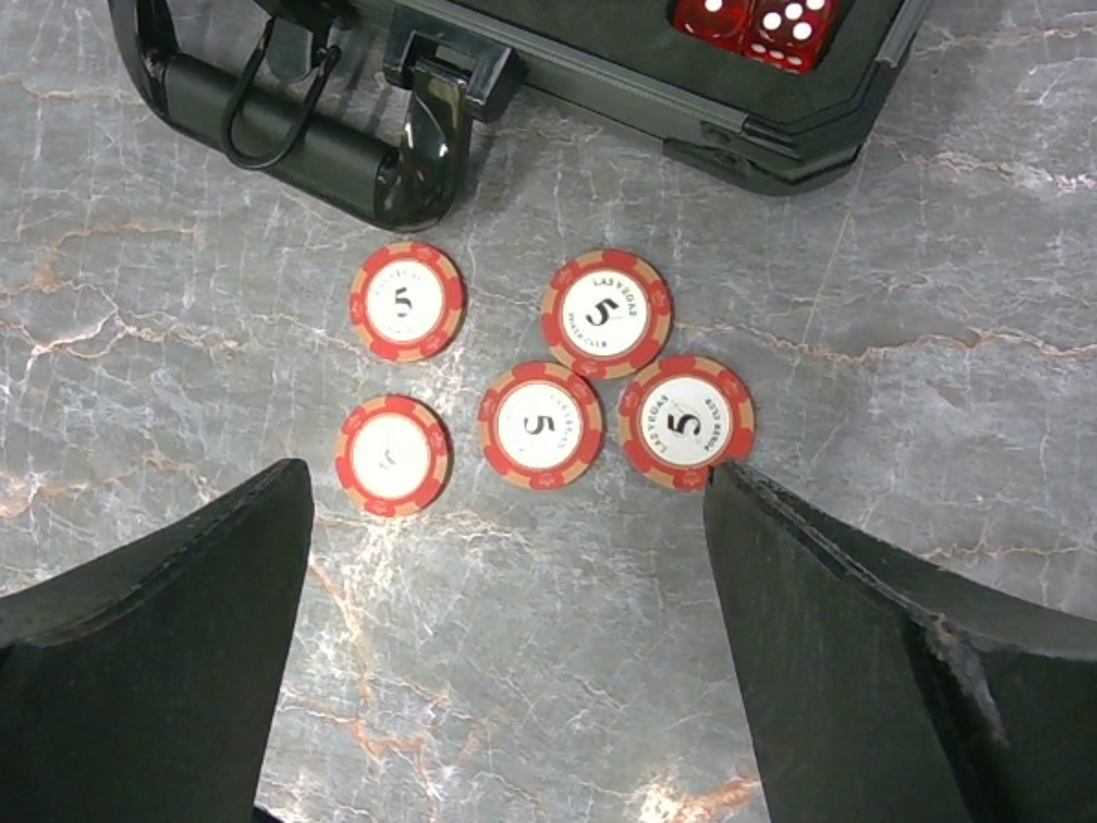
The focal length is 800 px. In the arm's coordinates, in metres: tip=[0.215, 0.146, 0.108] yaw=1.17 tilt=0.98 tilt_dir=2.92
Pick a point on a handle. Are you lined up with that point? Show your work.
Handle: at (391, 183)
Going straight down, the gripper lands at: (592, 460)
Gap right in the image ≈ -0.056 m
Gap up in the image ≈ 0.084 m
Image right, in the arm's axes = (cos(yaw), sin(yaw)) = (cos(1.17), sin(1.17)) = (0.390, 0.921)
Image up, in the arm's axes = (-sin(yaw), cos(yaw)) = (-0.921, 0.390)
Move = gap right × image right + gap up × image up = -0.056 × (0.390, 0.921) + 0.084 × (-0.921, 0.390) = (-0.099, -0.019) m
Goal = tip + move = (0.215, 0.146) + (-0.099, -0.019) = (0.116, 0.127) m
Length of the move = √((-0.099)² + (-0.019)²) = 0.101 m
Lined up (within 0.02 m)? 0.101 ≥ 0.02, so no
